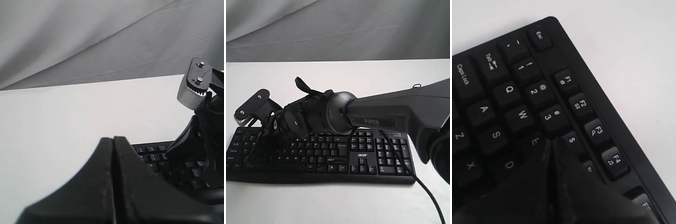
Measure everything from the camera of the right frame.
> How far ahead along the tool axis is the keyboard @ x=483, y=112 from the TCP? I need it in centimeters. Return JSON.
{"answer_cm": 2.9}
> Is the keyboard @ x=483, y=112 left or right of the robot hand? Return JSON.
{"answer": "left"}
